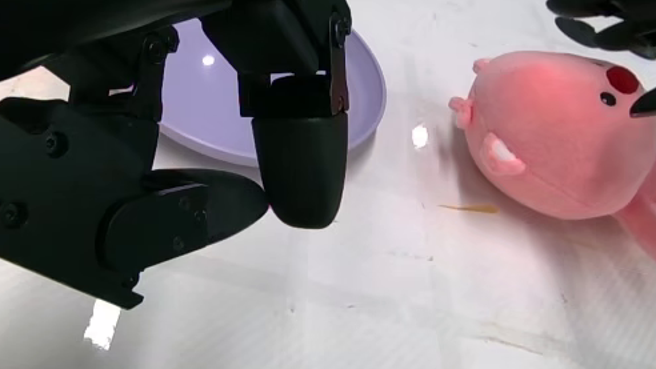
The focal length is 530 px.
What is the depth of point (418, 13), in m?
0.51
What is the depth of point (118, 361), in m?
0.22
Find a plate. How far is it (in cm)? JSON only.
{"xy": [366, 83], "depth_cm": 39.2}
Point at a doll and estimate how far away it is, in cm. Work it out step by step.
Position in the image: (566, 137)
Edges: (555, 218), (622, 67)
Size in pixels = sqrt((622 - 555)^2 + (218 - 67)^2) = 165 px
Actual size: about 10.0 cm
Distance = focal length * actual size / size in pixels = 530 * 10.0 / 165 = 32.1 cm
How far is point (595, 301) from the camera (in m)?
0.32
